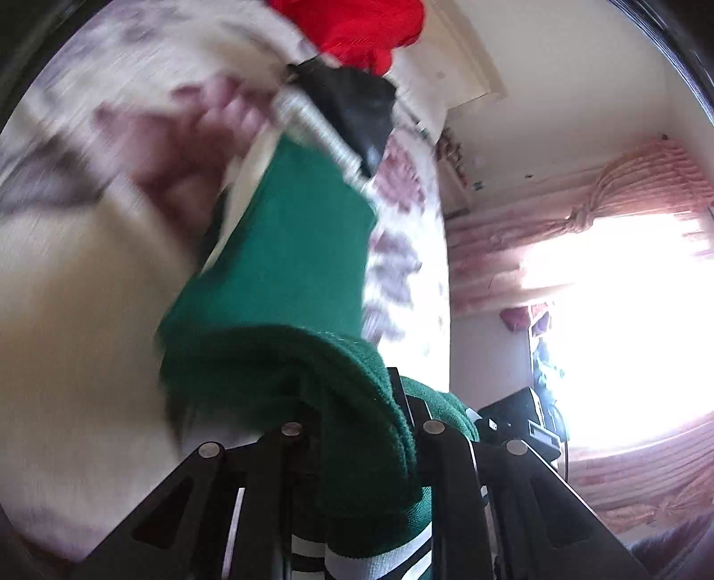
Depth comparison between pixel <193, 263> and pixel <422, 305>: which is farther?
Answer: Pixel <422, 305>.
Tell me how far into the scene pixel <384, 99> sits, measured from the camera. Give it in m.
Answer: 0.509 m.
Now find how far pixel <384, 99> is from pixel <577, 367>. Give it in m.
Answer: 1.710 m.
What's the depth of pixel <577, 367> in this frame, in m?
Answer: 1.245 m.
